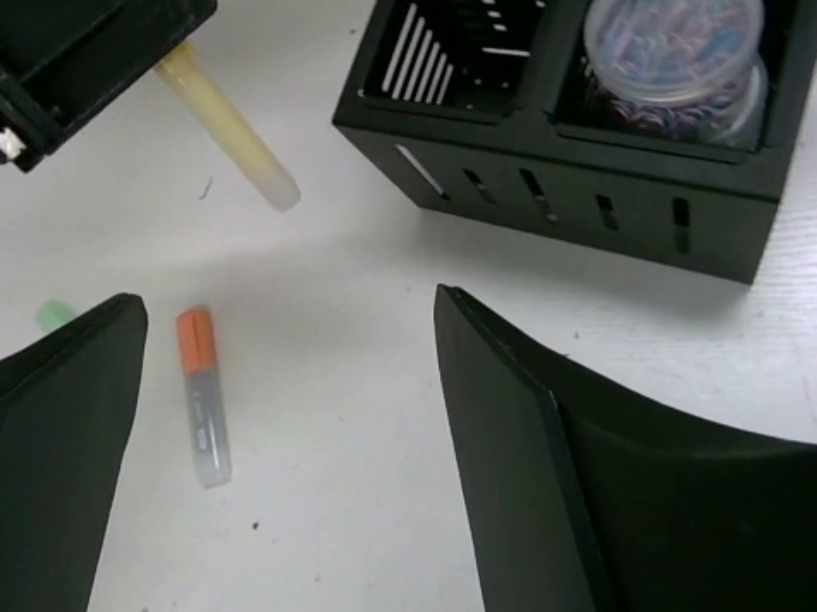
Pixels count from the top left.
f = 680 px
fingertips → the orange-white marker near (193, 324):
34.3 centimetres.
